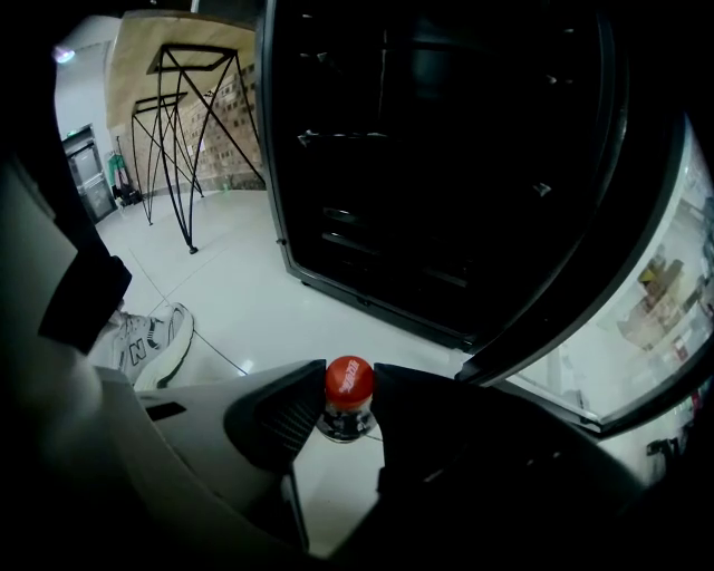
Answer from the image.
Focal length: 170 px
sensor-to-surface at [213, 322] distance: 0.27 metres
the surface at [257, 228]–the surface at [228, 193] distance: 0.85 metres
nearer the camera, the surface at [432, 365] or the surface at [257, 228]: the surface at [432, 365]
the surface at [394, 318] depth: 0.27 metres
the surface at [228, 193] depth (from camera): 0.97 metres
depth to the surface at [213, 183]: 1.05 metres
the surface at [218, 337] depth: 0.25 metres
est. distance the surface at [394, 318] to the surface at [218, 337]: 0.32 metres
